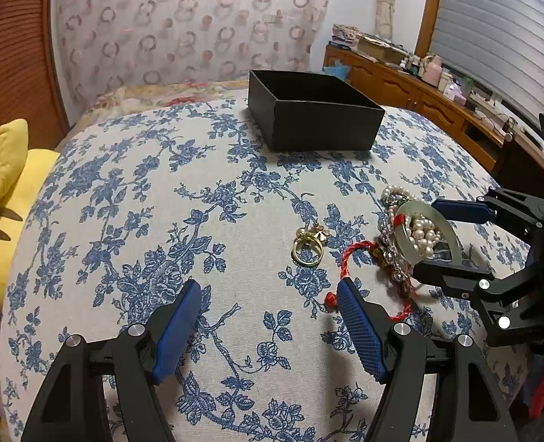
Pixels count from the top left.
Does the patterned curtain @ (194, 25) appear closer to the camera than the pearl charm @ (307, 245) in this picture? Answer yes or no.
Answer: no
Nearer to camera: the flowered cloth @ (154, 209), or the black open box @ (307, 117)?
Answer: the flowered cloth
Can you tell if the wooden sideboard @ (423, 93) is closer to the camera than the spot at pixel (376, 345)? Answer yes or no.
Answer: no
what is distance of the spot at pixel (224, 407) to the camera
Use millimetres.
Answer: 89 mm
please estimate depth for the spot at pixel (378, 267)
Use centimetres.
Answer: 15.5 cm
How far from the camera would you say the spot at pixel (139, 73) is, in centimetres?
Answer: 144.4 cm
